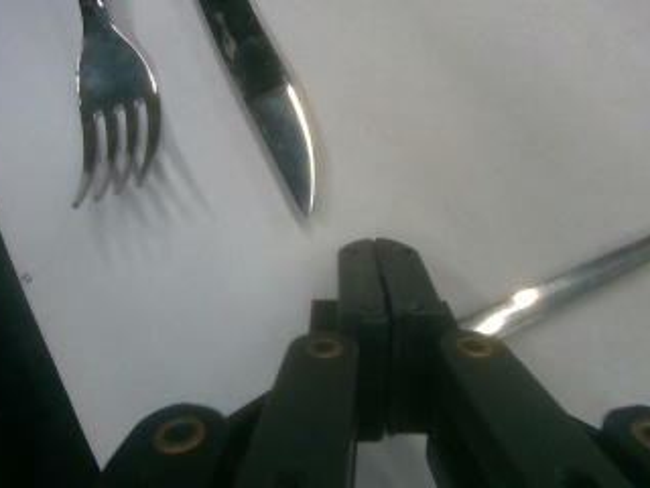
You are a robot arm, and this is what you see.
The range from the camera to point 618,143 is 12 cm.
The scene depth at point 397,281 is 8 cm.
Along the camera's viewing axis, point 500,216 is 12 cm out.
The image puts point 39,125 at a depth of 14 cm.
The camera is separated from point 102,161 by 13 cm.
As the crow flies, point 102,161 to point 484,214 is 11 cm.
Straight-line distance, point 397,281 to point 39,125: 12 cm.
